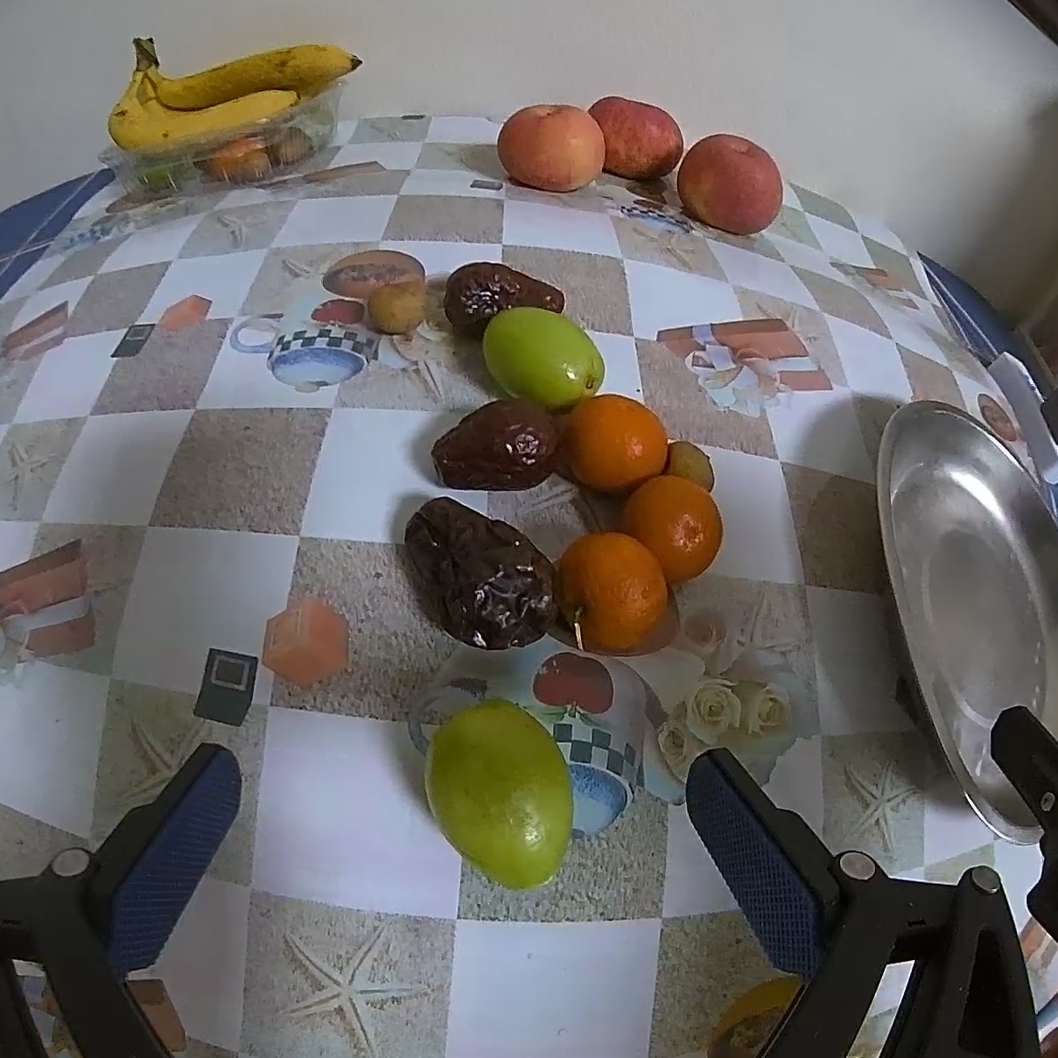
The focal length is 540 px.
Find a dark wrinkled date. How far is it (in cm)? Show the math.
Location: (481, 577)
Edges: (451, 635), (501, 521)
Apparent span = √((501 − 451)² + (635 − 521)²) = 124 px
Physical span ≈ 3.7 cm
Depth = focal length × physical span / apparent span = 540 × 3.7 / 124 = 16.1 cm
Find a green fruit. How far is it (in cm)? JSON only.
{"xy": [539, 355], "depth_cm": 18.4}
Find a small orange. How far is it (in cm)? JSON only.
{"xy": [670, 514], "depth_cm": 16.2}
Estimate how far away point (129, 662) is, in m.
0.167
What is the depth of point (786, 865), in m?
0.066
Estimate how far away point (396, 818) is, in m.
0.153
